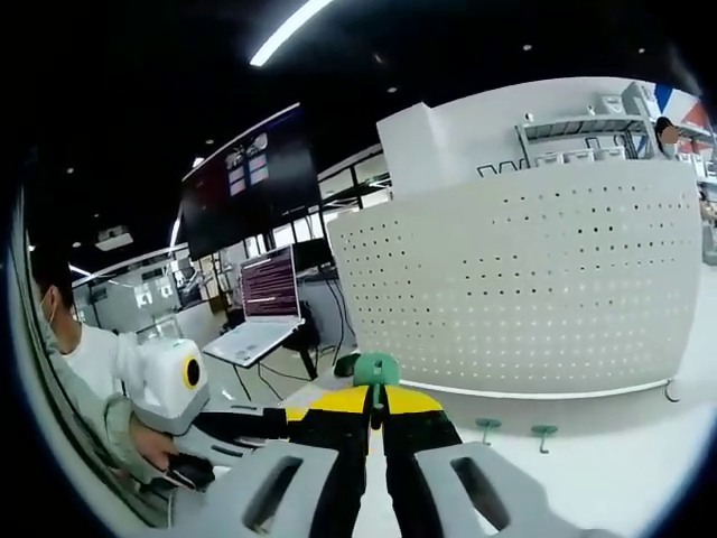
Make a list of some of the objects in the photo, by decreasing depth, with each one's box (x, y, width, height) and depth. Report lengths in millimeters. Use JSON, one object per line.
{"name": "white storage box", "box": [536, 152, 29, 15], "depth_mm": 1396}
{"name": "silver laptop", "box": [203, 247, 101, 121], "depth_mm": 774}
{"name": "large black monitor", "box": [181, 105, 139, 154], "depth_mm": 600}

